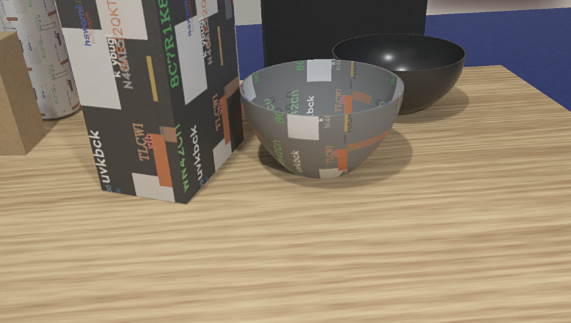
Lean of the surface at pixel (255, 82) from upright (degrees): 5
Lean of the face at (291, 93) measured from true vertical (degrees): 20
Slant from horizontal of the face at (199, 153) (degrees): 90
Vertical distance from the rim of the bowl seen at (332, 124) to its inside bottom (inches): 2.7
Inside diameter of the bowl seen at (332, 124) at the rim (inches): 5.1
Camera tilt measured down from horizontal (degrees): 29
